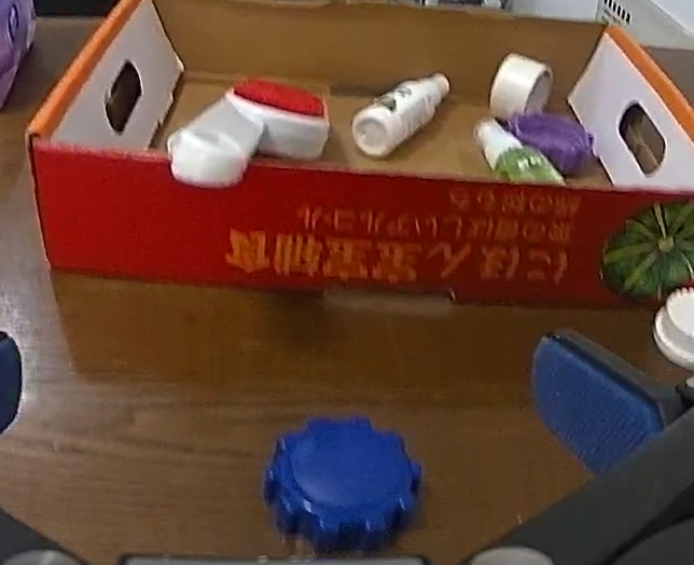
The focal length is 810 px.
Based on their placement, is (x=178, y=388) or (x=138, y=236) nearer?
(x=178, y=388)

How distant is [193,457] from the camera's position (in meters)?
0.294

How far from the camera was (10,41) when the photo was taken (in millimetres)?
498

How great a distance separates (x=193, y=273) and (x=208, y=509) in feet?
0.415

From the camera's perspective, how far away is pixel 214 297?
0.367 meters

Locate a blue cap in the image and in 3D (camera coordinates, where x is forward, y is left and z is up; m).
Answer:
(344, 483), at (0.270, 0.000, -0.069)

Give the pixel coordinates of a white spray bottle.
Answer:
(398,116)

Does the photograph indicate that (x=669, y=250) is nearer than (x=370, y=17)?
Yes

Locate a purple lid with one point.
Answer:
(549, 140)

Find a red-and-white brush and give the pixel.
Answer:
[252, 122]

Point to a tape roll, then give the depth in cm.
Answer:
[522,81], 50.2 cm

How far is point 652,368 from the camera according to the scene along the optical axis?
0.354 m

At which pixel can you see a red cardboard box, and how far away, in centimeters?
[392, 246], 35.6 centimeters

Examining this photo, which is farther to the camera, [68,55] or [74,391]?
[68,55]

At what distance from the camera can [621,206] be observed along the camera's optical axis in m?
0.343

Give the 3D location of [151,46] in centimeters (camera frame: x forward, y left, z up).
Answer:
(48.7, 12.4, 14.8)

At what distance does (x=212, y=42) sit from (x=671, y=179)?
1.025ft

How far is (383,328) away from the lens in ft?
1.192

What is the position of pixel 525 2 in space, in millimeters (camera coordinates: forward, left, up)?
(1984, -477, 715)

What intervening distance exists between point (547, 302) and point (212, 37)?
0.966ft

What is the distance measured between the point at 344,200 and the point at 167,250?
84 mm

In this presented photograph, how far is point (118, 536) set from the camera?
0.857 ft

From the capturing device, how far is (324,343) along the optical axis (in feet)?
1.151
